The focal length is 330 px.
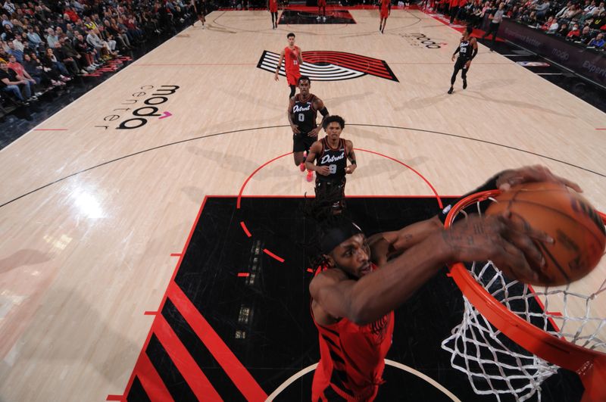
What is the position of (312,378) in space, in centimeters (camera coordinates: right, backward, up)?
(9, -325, -177)

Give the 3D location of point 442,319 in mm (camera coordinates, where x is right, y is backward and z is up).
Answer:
(1613, -3775, -1373)

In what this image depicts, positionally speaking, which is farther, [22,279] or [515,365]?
[22,279]

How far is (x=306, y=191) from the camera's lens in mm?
5750

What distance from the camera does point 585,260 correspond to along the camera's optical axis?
1.32m

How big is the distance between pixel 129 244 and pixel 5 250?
1781 mm

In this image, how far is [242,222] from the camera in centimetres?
512

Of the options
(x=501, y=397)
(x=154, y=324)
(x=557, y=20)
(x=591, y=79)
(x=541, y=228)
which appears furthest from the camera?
(x=557, y=20)

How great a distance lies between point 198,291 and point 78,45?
1204 cm

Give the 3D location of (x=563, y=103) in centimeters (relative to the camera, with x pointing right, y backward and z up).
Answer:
(730, -917, 274)

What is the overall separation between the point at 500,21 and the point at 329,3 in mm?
14447

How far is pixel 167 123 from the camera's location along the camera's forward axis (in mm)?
8141

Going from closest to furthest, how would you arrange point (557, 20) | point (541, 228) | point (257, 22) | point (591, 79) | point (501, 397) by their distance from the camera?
point (541, 228), point (501, 397), point (591, 79), point (557, 20), point (257, 22)

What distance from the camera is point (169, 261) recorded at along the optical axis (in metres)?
4.56

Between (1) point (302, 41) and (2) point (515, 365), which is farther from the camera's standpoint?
(1) point (302, 41)

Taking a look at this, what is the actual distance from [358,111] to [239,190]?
4467 mm

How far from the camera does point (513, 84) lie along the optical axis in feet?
33.9

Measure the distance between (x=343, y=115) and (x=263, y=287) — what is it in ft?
18.7

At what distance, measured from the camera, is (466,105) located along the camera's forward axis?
29.7ft

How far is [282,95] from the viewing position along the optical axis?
384 inches

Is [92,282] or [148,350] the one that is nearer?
[148,350]

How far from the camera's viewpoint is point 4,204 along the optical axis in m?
5.68

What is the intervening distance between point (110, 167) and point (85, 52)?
804 cm
